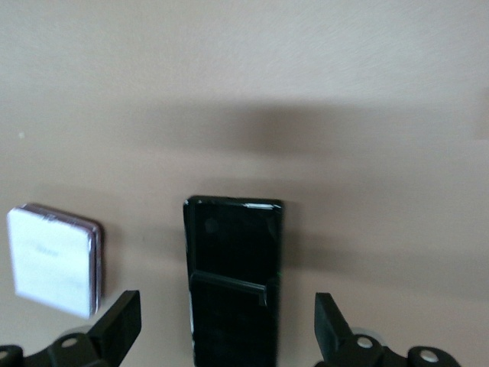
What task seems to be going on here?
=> The gripper seems to be getting ready to pick up an item from the flat surface.
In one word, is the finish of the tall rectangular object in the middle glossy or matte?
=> Glossy
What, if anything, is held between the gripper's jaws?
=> The gripper doesn't appear to be holding anything; its jaws are open.
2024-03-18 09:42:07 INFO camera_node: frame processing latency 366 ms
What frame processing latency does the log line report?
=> 366 ms
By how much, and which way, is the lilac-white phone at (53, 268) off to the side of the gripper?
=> left by 5.8 in
